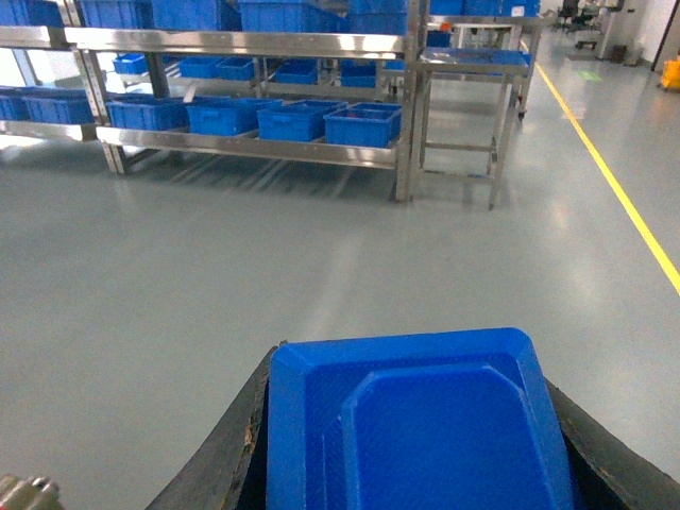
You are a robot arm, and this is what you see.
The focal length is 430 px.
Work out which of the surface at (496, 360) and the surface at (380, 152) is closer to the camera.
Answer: the surface at (496, 360)
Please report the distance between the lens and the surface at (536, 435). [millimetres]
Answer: 70 millimeters
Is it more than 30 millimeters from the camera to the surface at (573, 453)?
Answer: yep
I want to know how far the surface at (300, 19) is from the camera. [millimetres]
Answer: 2112 millimeters
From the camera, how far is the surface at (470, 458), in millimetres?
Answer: 63 millimeters
